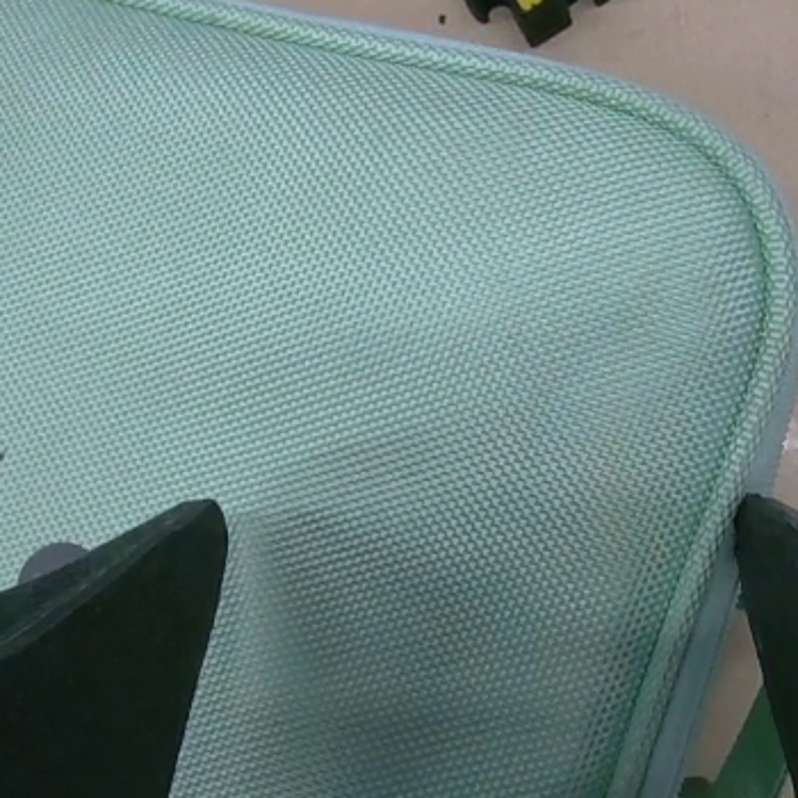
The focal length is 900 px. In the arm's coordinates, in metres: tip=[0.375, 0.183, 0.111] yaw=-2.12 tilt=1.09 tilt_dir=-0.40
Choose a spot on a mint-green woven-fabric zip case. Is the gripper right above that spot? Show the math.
Mint-green woven-fabric zip case: pixel (436, 306)
Where the gripper would land: (475, 521)
Gap right in the picture ≈ -0.006 m
Gap up in the picture ≈ 0.036 m
Picture right, in the arm's axes = (cos(yaw), sin(yaw)) = (cos(-2.12), sin(-2.12)) = (-0.522, -0.853)
Picture up, in the arm's axes = (-sin(yaw), cos(yaw)) = (0.853, -0.522)
Move = gap right · picture right + gap up · picture up = -0.006 · (-0.522, -0.853) + 0.036 · (0.853, -0.522) = (0.034, -0.014) m
Goal = tip + move = (0.375, 0.183) + (0.034, -0.014) = (0.409, 0.169) m
Length of the move = √(0.034² + (-0.014)²) = 0.037 m
Lined up (within 0.02 m)? 0.037 ≥ 0.02, so no
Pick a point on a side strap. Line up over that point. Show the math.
Side strap: pixel (751, 780)
Where the gripper would land: (475, 521)
Gap right in the picture ≈ 0.041 m
Gap up in the picture ≈ -0.057 m
Picture right, in the arm's axes = (cos(yaw), sin(yaw)) = (cos(-2.12), sin(-2.12)) = (-0.522, -0.853)
Picture up, in the arm's axes = (-sin(yaw), cos(yaw)) = (0.853, -0.522)
Move = gap right · picture right + gap up · picture up = 0.041 · (-0.522, -0.853) + (-0.057) · (0.853, -0.522) = (-0.070, -0.005) m
Goal = tip + move = (0.375, 0.183) + (-0.070, -0.005) = (0.305, 0.178) m
Length of the move = √((-0.070)² + (-0.005)²) = 0.070 m
Already lined up (within 0.02 m)? 0.070 ≥ 0.02, so no
